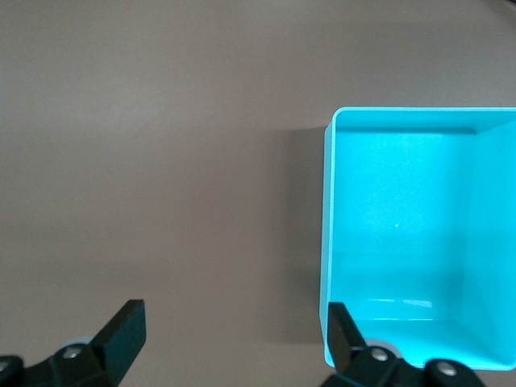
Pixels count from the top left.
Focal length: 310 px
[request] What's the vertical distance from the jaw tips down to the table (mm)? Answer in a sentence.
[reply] The fingertips are 307 millimeters off the table.
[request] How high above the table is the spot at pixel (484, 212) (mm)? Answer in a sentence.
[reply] The spot at pixel (484, 212) is 26 millimeters above the table.
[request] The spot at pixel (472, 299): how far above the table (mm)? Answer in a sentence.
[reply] The spot at pixel (472, 299) is 18 millimeters above the table.
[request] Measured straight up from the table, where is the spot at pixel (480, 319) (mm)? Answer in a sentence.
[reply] Relative to the table, the height of the spot at pixel (480, 319) is 37 millimeters.
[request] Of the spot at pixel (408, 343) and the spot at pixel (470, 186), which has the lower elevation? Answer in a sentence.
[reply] The one that's lower is the spot at pixel (470, 186).
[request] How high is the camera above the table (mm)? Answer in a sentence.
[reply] The lens's height over the table is 464 millimeters.
